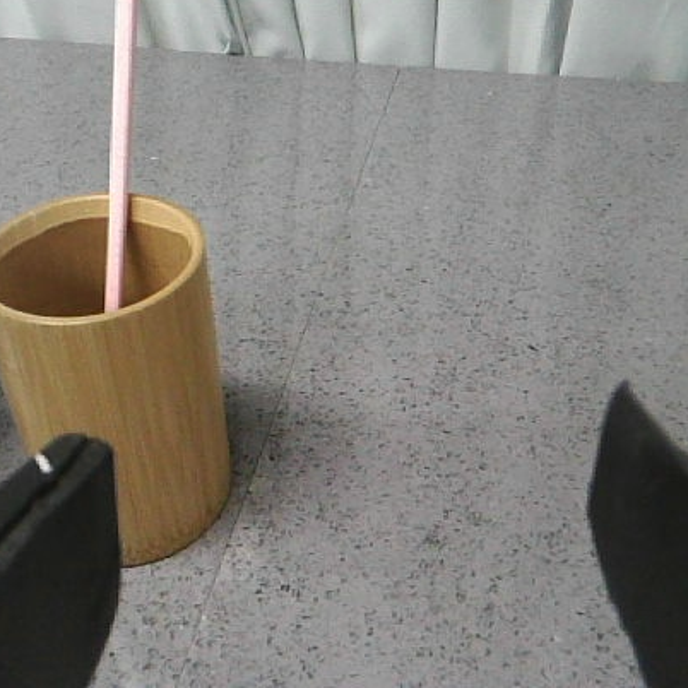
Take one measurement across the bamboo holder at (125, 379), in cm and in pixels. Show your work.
Actual size: about 15.0 cm
Edges: (68, 198), (177, 550)
Size in pixels = sqrt((177 - 68)^2 + (550 - 198)^2) = 368 px
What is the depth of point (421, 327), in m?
0.47
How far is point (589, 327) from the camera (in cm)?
46.3
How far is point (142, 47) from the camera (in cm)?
80.2
